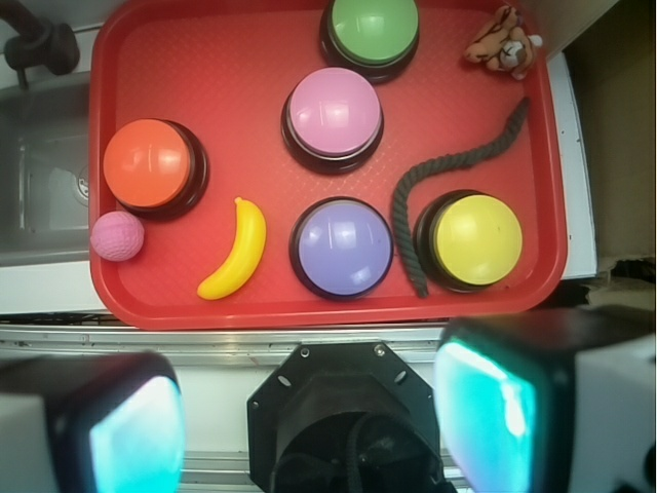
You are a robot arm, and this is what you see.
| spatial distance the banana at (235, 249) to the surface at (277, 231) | 4.3 centimeters |
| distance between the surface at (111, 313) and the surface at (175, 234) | 9.7 centimeters |
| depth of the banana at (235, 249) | 28.1 centimeters |
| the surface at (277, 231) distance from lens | 30.4 centimeters |
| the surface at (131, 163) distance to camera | 27.0 centimeters |
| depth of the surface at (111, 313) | 30.8 centimeters |
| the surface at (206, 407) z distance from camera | 30.0 centimeters |
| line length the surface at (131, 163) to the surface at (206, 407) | 22.0 centimeters |
